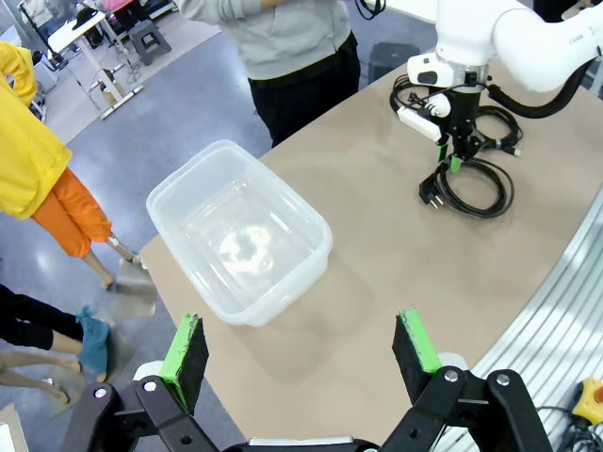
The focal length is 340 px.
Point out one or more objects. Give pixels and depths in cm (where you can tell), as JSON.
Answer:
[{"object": "clear plastic bin", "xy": [239, 239]}, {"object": "gripped coil", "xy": [475, 188], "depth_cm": 60.3}]

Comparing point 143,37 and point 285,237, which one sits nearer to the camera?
point 285,237

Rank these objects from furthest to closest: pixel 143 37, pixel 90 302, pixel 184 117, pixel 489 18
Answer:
pixel 143 37
pixel 184 117
pixel 90 302
pixel 489 18

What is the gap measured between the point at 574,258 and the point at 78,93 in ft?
15.78

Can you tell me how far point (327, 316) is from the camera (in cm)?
54.7

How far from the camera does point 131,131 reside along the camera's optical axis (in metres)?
2.57

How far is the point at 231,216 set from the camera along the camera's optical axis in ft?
2.23

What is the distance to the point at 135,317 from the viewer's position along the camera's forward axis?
1673 mm

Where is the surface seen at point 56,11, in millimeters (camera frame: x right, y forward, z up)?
(-3688, 3369, 3333)

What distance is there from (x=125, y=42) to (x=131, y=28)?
80.1 cm

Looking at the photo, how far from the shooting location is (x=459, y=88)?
0.45 m

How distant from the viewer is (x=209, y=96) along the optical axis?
2509 mm

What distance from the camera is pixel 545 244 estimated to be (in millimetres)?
515

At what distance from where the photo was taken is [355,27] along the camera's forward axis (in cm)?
257.9

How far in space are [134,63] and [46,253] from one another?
245.0 centimetres

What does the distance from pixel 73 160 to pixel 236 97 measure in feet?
5.46

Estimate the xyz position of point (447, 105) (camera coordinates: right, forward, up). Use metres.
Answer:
(0.224, 0.466, 0.194)

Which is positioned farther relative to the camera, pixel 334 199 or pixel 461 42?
pixel 334 199
